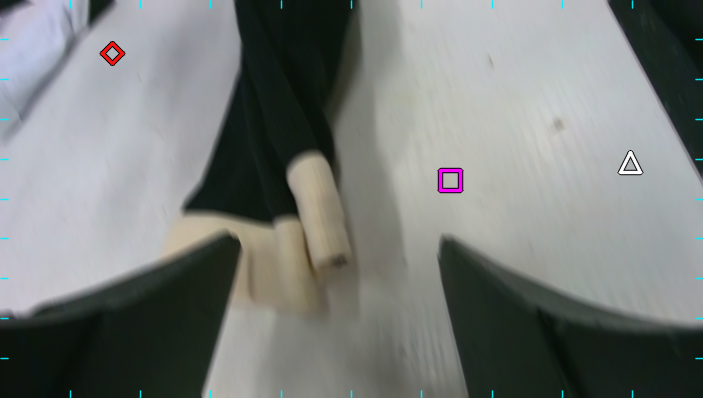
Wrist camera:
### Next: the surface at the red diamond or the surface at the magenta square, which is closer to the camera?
the surface at the magenta square

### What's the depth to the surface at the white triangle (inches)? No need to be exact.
5 inches

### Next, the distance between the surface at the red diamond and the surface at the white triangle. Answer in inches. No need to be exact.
17 inches

